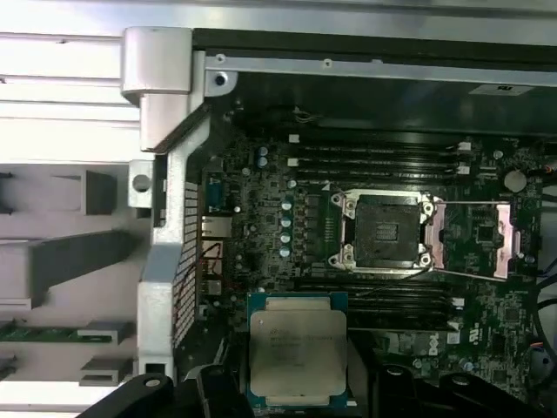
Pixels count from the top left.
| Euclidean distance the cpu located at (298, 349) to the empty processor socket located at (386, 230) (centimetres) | 19.1 |
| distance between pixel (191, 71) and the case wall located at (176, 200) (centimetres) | 6.3 |
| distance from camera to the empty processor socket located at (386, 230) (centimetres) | 31.4 |
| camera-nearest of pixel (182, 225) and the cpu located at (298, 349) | cpu located at (298, 349) |
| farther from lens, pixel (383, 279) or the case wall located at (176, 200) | pixel (383, 279) |
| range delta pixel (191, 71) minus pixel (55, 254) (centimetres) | -5.2 |
